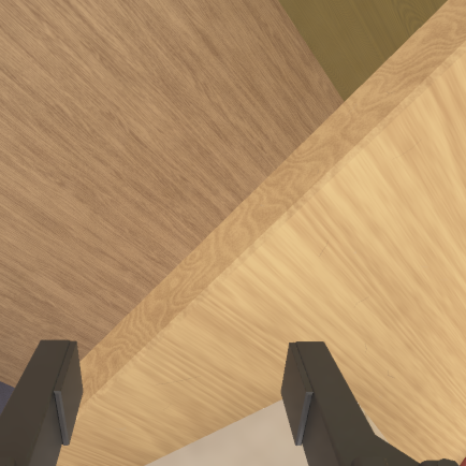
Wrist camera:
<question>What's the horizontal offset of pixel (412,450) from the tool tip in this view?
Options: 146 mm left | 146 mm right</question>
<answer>146 mm right</answer>
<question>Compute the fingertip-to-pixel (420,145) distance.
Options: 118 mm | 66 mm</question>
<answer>118 mm</answer>
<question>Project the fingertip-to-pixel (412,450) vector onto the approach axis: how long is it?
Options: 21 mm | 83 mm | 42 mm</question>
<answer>83 mm</answer>
